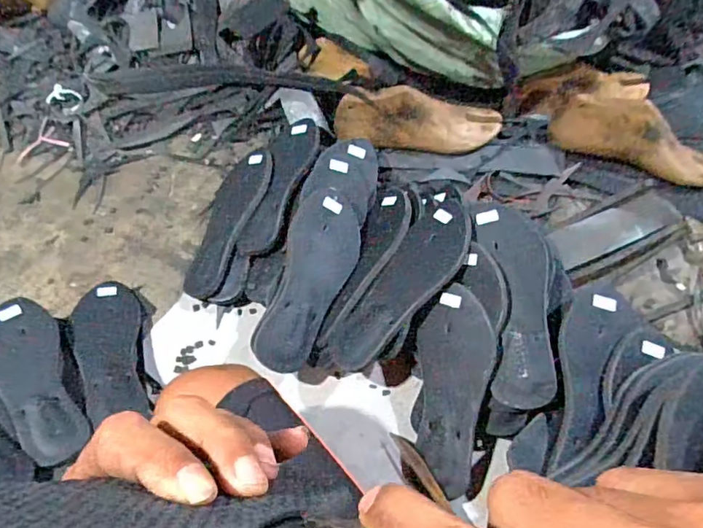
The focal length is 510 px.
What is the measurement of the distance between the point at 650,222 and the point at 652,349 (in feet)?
0.626

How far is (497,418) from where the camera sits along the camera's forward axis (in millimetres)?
580

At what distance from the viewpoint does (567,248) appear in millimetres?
653

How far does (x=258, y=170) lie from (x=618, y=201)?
1.596 ft

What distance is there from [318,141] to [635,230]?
431 mm

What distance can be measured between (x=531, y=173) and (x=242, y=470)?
0.714m

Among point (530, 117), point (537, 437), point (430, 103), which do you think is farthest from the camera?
point (530, 117)

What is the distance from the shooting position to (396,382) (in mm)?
651

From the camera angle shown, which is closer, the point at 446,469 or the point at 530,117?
the point at 446,469

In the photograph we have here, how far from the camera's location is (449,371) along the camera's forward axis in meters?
0.594

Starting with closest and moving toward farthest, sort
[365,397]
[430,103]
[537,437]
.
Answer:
[537,437] → [365,397] → [430,103]

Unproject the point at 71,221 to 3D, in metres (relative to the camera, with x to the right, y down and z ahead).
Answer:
(-0.437, -0.067, 0.775)

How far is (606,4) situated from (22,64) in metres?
0.950

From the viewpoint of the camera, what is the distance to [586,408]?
21.53 inches

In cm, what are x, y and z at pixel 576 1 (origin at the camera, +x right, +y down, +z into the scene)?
(29.9, -35.1, 71.0)

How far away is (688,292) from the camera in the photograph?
696 millimetres

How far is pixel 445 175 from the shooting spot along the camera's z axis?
780 mm

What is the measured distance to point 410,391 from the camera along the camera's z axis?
642 millimetres

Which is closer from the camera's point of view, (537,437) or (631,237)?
(537,437)

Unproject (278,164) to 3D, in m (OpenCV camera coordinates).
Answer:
(-0.107, -0.145, 0.746)

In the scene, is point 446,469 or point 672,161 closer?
point 446,469

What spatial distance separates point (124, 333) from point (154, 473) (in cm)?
56.7

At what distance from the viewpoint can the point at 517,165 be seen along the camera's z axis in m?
0.786
